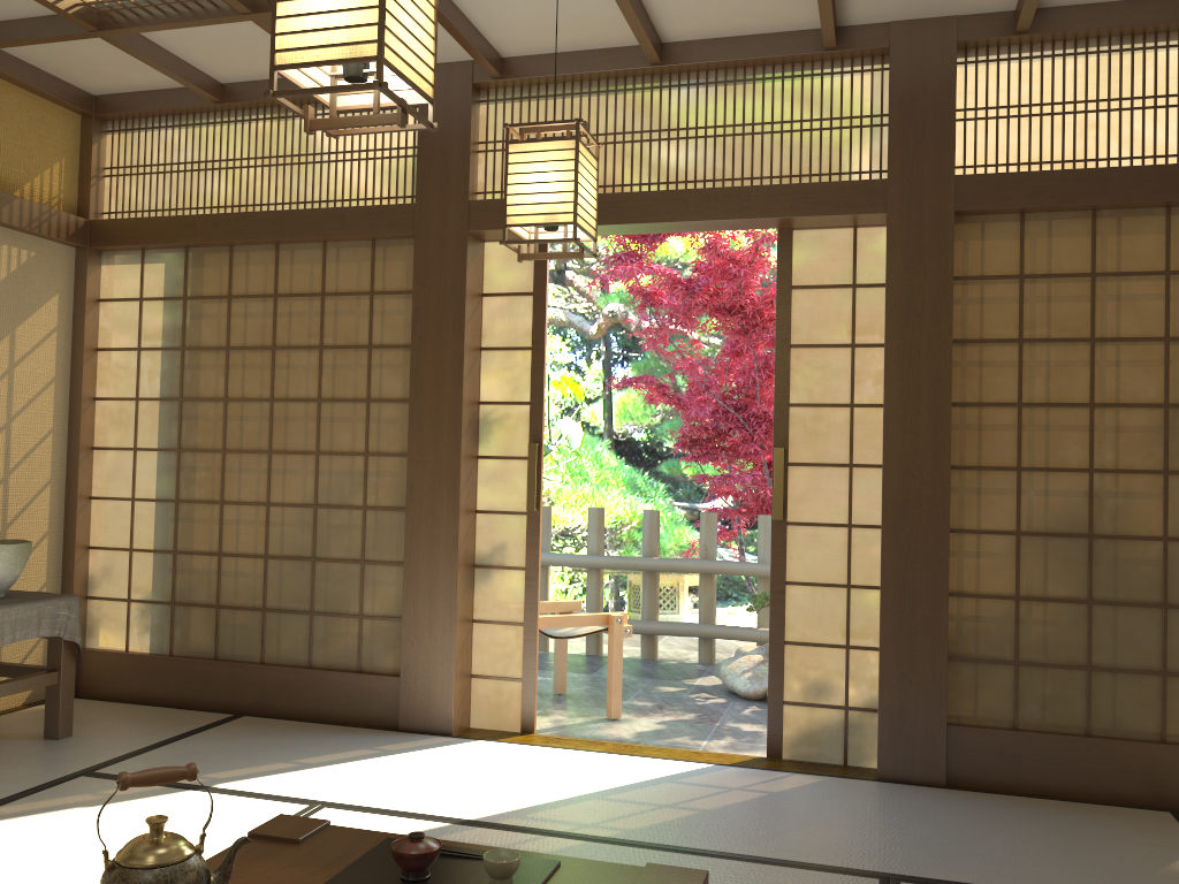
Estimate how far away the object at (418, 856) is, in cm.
203.2
